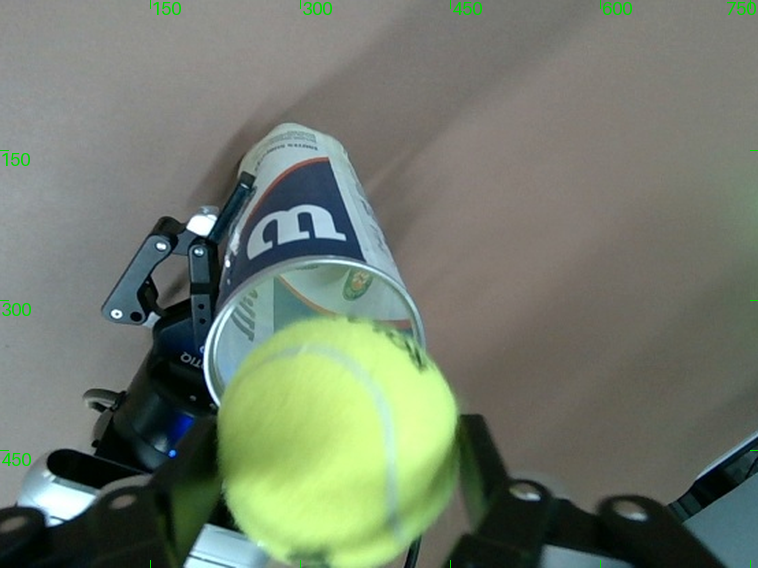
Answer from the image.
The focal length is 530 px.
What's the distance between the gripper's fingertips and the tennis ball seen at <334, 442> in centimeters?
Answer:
3.6 centimetres
